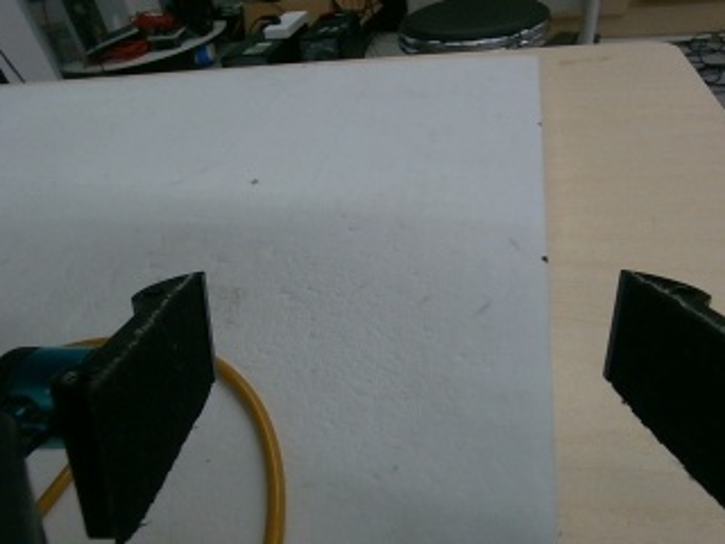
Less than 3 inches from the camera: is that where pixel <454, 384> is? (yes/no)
No
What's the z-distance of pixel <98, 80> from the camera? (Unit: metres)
Around 0.507 metres.
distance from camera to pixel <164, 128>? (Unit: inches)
Pixel <164, 128> sits about 14.8 inches away.
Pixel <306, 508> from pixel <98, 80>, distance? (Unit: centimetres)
About 52.2 centimetres.
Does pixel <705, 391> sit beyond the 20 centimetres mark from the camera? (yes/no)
No
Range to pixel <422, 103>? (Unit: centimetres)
It's roughly 34.4 centimetres from the lens.
